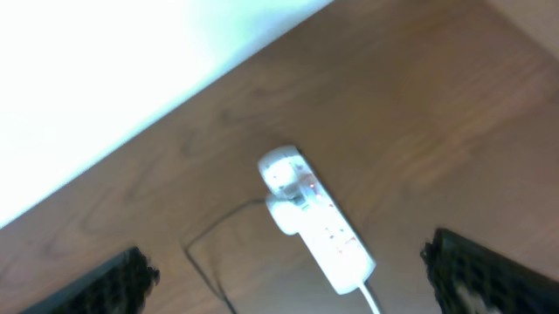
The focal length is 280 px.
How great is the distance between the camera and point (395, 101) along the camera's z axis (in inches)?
17.95

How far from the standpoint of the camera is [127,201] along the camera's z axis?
518 millimetres

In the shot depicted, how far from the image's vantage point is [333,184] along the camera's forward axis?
1.463 ft

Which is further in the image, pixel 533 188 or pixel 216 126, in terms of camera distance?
pixel 216 126

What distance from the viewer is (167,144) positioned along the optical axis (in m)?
0.528

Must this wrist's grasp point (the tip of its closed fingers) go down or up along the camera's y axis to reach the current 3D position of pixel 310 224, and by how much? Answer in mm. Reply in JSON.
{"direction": "down", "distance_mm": 65}

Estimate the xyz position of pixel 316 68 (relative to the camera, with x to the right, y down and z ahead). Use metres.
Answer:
(0.070, -0.153, 0.499)

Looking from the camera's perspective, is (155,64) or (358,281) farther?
(155,64)

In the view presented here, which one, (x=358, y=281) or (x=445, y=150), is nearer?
(x=358, y=281)

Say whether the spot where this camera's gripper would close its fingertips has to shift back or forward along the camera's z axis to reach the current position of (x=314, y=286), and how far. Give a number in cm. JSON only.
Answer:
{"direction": "forward", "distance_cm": 32.2}

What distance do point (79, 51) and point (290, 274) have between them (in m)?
0.428

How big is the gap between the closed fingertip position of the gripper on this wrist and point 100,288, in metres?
0.051

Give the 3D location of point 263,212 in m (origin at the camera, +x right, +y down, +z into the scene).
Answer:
(-0.022, 0.092, 0.459)

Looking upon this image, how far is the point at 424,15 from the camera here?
0.478 meters

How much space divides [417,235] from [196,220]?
1.136 feet

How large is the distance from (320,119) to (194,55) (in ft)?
0.791

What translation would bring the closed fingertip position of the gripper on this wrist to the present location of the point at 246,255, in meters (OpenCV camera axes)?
(-0.048, 0.123, 0.354)

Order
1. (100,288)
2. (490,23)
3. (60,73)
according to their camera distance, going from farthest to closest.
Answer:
(490,23) > (60,73) > (100,288)

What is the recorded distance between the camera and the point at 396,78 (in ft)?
1.522

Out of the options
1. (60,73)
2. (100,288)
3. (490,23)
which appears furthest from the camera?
(490,23)

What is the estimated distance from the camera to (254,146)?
1.603 ft

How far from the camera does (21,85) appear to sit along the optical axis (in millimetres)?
368

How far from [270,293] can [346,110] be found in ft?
1.028

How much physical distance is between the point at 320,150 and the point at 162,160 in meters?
0.289

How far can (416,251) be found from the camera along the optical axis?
399 mm

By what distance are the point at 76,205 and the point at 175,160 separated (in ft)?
0.726

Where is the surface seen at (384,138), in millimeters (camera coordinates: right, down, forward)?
(170, -27, 446)
